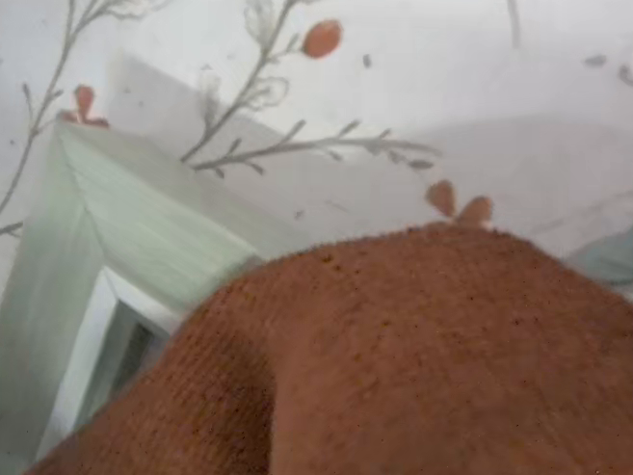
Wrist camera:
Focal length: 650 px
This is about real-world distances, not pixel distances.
distance from the spot at (559,142) to the spot at (577,51): 13 mm
camera range to the spot at (577,51): 97 mm
depth reading for the spot at (247,278): 97 mm
